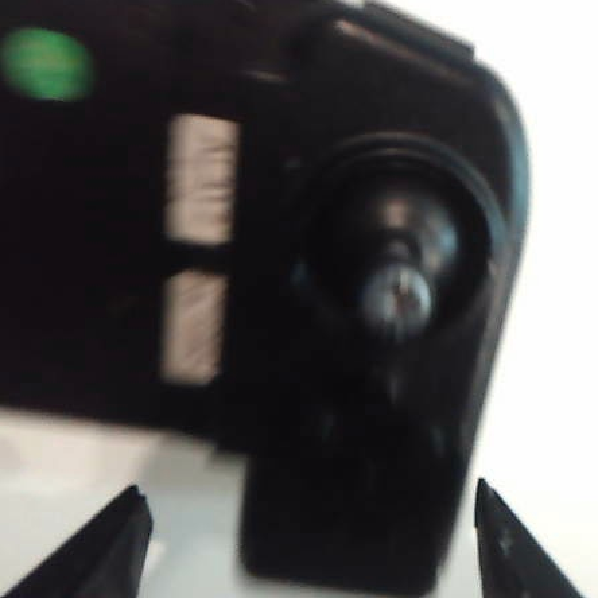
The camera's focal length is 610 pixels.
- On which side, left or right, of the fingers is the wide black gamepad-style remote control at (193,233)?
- Left, judging by the image.
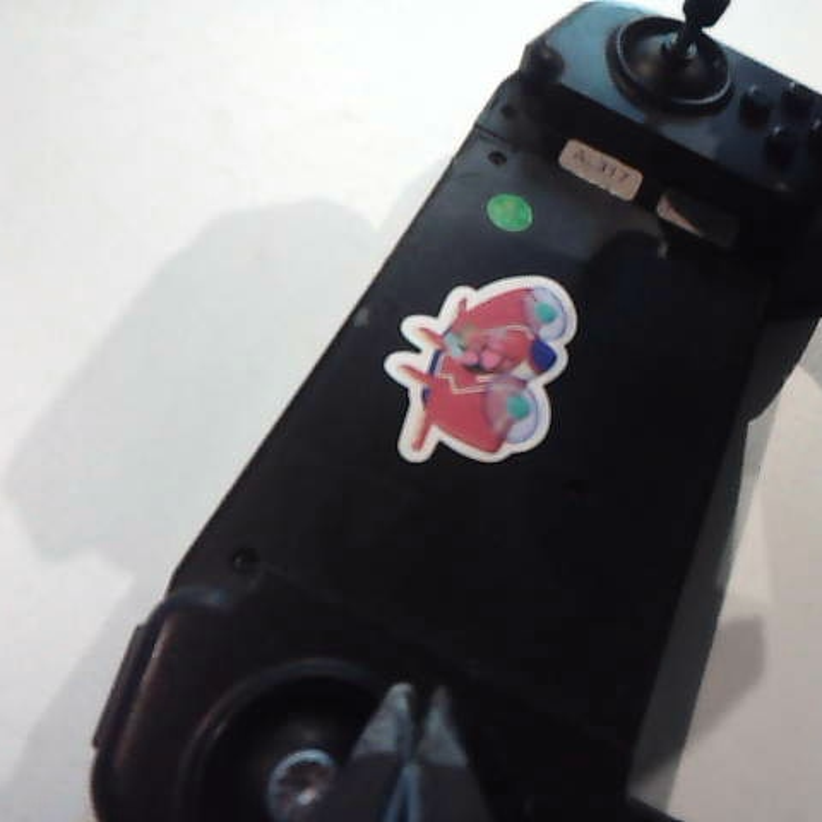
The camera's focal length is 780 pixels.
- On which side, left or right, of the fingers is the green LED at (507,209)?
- Right, judging by the image.
